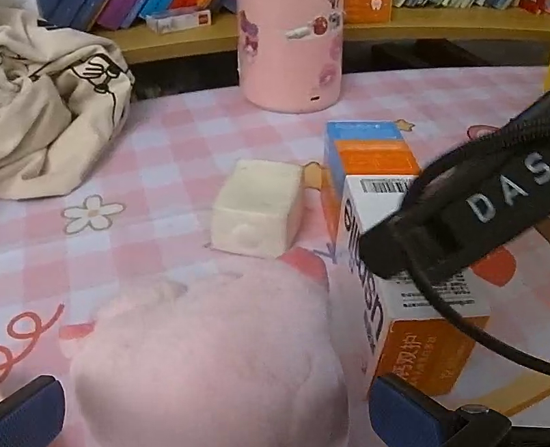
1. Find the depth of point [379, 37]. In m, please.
around 0.491 metres
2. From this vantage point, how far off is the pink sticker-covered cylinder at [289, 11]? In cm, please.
around 35.6 centimetres
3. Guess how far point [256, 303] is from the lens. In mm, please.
around 138 millimetres
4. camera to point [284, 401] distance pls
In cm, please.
around 12.3 centimetres
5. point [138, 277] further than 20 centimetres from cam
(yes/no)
yes
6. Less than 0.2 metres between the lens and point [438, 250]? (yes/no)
yes
